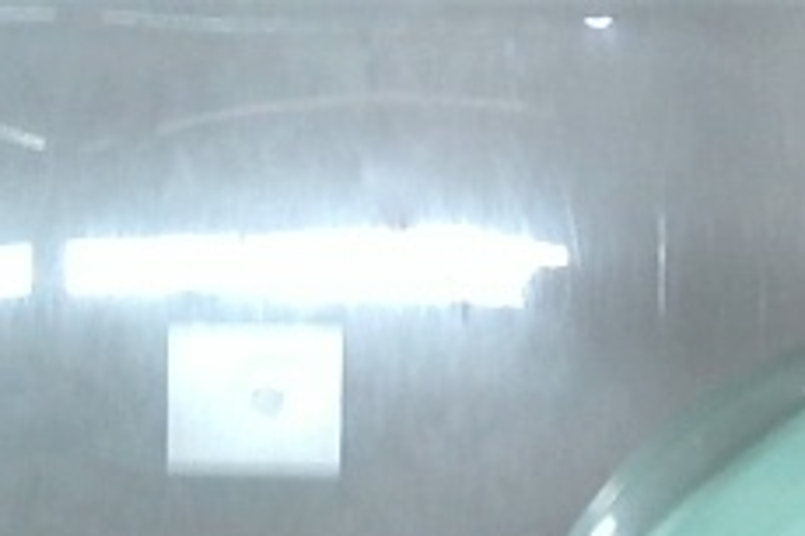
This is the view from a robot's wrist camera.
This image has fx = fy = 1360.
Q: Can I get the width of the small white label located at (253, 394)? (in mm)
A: Close to 44 mm.
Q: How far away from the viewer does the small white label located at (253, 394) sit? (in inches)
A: Roughly 13.4 in from the viewpoint.
